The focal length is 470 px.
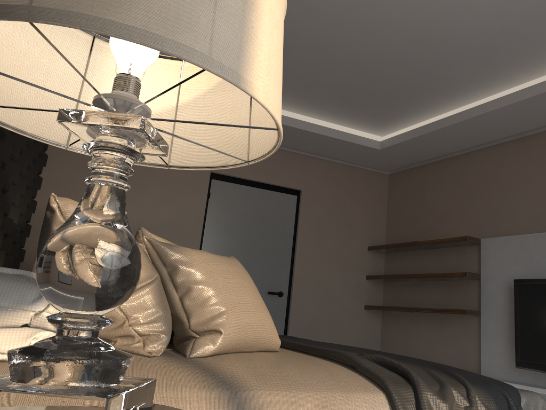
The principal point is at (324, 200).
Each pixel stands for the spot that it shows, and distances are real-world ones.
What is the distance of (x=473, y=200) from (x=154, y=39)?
4.39 m

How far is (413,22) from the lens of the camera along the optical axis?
121 inches

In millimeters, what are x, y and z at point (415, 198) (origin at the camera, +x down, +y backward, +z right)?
(-16, -5209, 1005)

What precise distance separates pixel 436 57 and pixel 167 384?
3.00 m

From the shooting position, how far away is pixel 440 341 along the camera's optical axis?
14.9 ft

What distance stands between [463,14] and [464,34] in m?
0.22

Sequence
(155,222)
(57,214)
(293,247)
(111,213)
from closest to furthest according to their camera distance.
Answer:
(111,213) → (57,214) → (155,222) → (293,247)

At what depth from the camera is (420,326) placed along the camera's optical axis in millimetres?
4762

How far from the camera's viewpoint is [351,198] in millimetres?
5358

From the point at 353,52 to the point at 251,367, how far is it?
265 centimetres

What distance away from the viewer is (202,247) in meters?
4.58

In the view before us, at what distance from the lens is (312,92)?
4140mm

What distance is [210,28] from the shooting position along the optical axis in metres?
0.53

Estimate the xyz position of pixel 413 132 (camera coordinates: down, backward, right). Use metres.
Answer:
(-0.65, -4.51, 0.86)

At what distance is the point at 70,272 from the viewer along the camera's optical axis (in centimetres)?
56

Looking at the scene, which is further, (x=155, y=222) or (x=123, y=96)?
(x=155, y=222)

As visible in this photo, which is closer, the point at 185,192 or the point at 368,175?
the point at 185,192

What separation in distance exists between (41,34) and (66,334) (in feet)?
1.14

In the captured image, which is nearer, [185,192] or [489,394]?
[489,394]

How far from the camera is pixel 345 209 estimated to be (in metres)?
5.30

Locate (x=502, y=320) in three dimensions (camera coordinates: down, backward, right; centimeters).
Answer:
(102, -400, 152)

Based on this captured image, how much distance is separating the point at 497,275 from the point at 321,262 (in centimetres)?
181

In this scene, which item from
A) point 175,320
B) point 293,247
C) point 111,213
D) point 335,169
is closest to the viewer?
point 111,213
